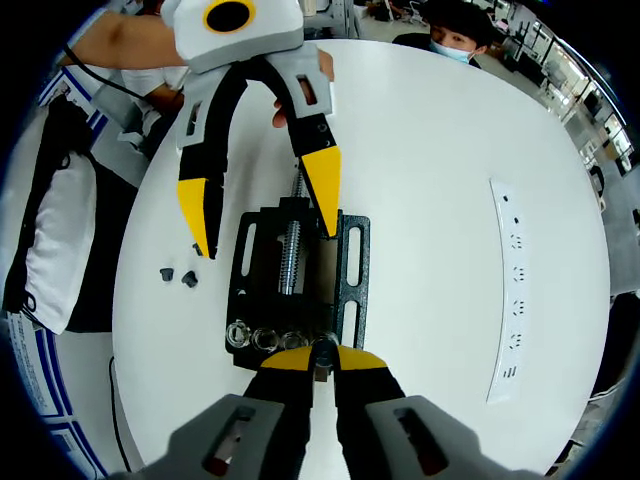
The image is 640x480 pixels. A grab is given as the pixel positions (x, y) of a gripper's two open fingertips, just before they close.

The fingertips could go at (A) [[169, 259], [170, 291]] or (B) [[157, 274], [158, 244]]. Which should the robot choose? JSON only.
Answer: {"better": "A", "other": "misses"}

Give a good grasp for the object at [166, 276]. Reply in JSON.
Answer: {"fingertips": [[167, 289], [171, 259]]}

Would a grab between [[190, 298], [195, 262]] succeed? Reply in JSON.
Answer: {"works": true}

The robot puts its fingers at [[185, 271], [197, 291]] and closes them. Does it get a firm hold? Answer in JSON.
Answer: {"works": true}

